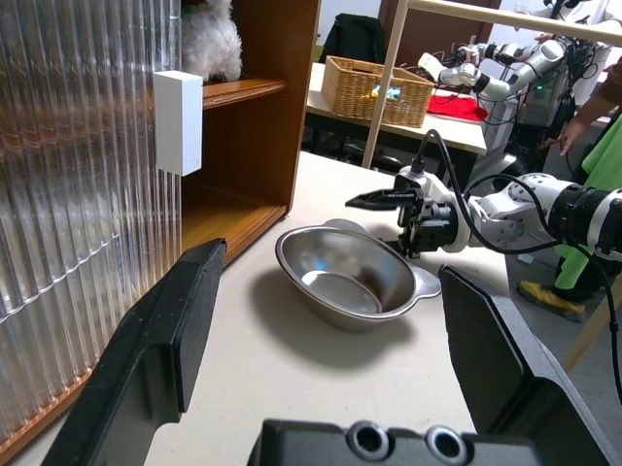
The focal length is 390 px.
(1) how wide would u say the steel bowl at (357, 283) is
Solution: Best guess: 13 cm.
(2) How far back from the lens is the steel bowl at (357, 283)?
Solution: Roughly 40 cm.
